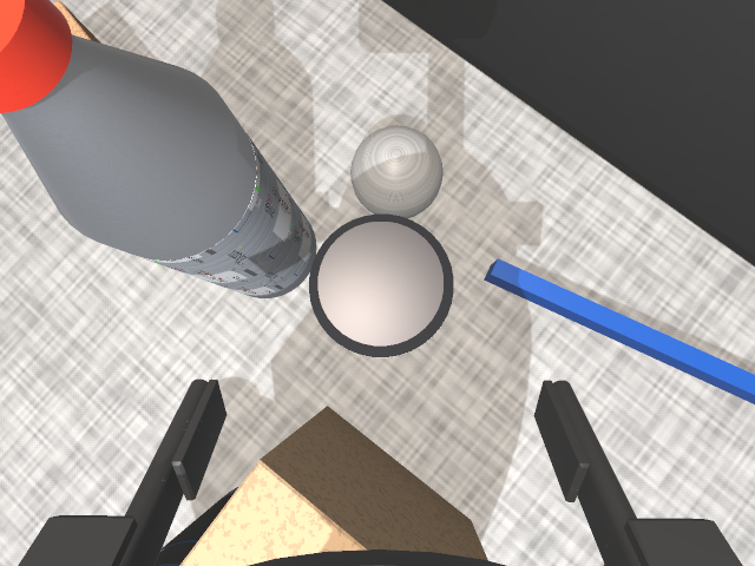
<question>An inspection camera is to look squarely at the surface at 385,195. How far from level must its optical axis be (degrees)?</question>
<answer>about 40 deg</answer>
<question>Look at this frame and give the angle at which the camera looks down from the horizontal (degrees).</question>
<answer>about 81 deg</answer>
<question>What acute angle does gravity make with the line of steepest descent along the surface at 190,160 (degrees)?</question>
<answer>about 26 deg</answer>
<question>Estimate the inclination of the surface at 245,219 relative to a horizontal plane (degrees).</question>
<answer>about 90 deg</answer>
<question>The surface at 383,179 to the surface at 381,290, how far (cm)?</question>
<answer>about 11.0cm</answer>
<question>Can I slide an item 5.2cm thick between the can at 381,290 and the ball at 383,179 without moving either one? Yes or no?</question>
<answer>no</answer>
